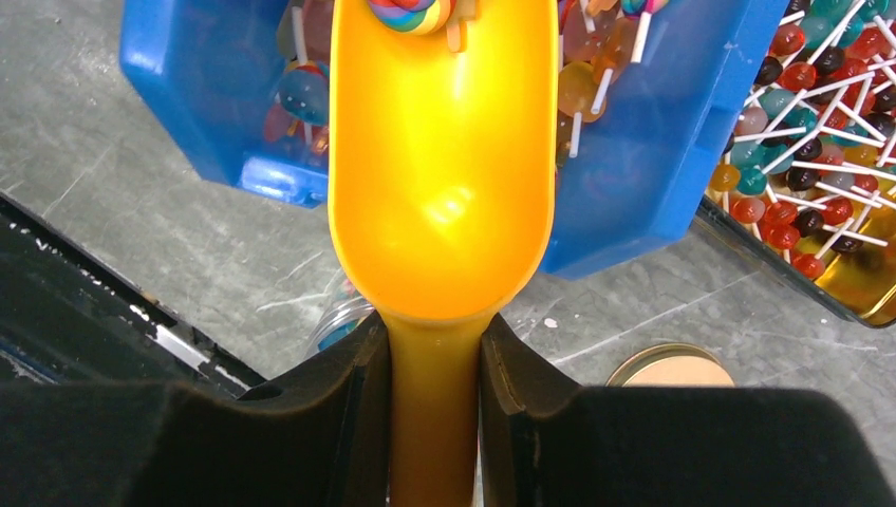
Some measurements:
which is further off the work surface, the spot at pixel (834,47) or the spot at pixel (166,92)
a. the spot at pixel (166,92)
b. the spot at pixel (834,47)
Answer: a
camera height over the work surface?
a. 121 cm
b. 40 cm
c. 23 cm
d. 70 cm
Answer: c
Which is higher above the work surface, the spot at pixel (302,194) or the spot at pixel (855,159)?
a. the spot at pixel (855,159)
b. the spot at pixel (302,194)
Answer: b
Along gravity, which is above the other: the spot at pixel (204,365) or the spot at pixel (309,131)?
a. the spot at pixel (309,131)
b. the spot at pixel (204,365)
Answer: a
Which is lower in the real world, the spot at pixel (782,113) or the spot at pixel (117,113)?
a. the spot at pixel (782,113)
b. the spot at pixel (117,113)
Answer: b
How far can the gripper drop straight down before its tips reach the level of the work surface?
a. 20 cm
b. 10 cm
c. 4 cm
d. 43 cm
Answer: b
